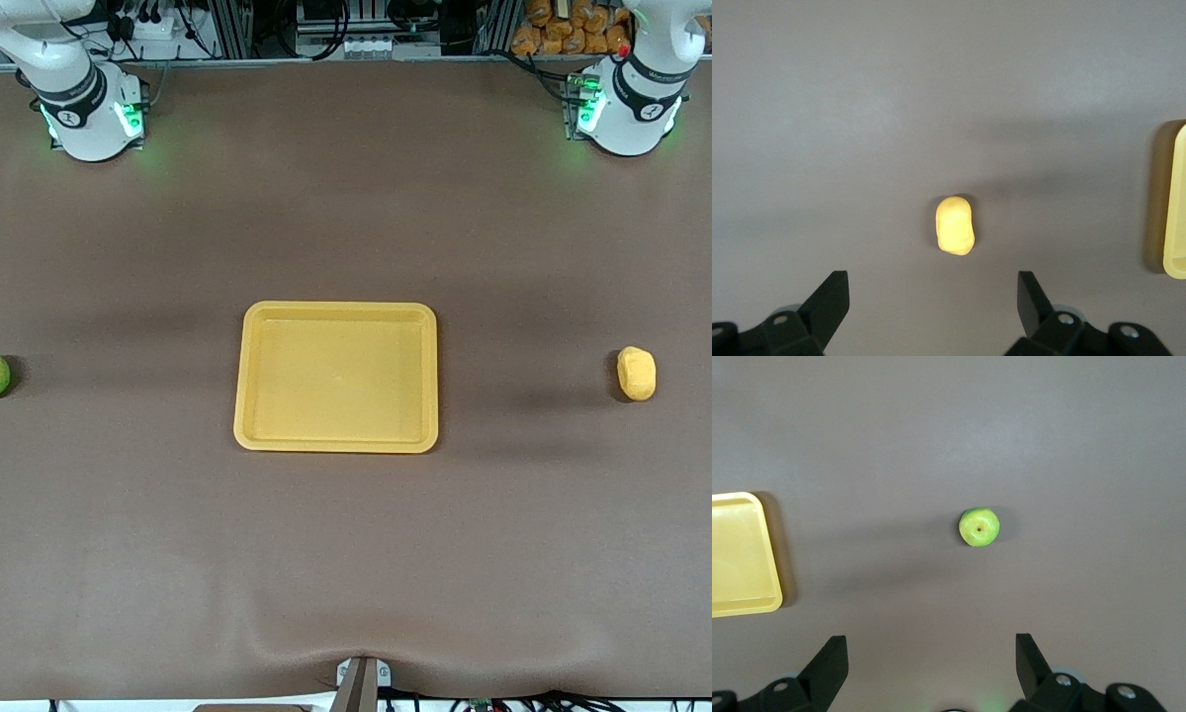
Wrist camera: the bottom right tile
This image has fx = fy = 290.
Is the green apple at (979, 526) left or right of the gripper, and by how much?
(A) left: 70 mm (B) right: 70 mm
(B) right: 70 mm
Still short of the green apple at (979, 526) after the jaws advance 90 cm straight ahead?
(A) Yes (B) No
(B) No
